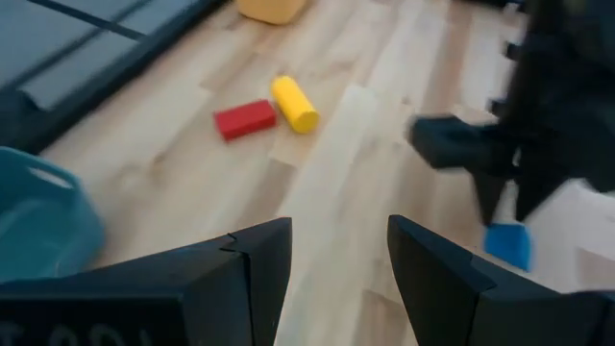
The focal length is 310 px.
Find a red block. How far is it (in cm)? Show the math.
Location: (251, 118)
Opposite edges: (218, 128), (275, 111)
Apparent span = sqrt((275 - 218)**2 + (128 - 111)**2) = 59 px
True span ~ 6.0 cm
Depth = focal length * true span / apparent span = 310 * 6.0 / 59 = 31.5 cm
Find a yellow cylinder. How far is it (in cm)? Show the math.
Location: (295, 106)
Opposite edges: (282, 112), (305, 96)
Apparent span = sqrt((305 - 282)**2 + (112 - 96)**2) = 28 px
True span ~ 2.9 cm
Depth = focal length * true span / apparent span = 310 * 2.9 / 28 = 32.1 cm
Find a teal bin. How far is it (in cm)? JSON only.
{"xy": [52, 232], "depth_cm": 24.6}
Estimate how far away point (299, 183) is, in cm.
29.5
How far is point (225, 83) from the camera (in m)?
0.367
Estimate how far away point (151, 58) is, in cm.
37.3
